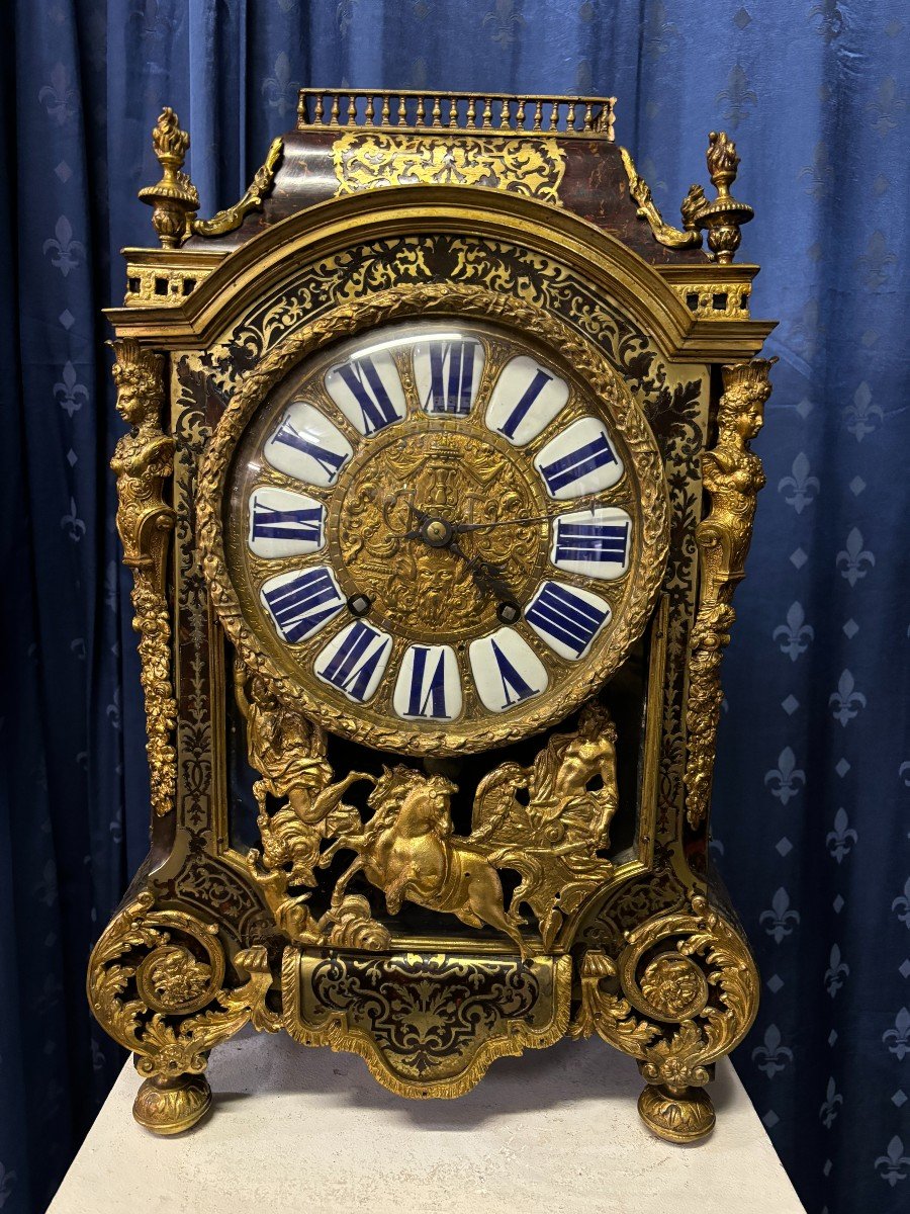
How far away does the galloping horse figure at 424,855 sit from the point where this was shot in m? Digits only. 0.886
Give me the range from the camera to the ornate clock case at 431,600. [m] Digits only. 0.863
Give the 3D distance separating the clock dial at 435,535 and the pierced brass cresting at 455,113. [m] Digits only. 0.281
how far away is the galloping horse figure at 424,855 from the ornate clock case at 431,600
[m] Digits only. 0.168
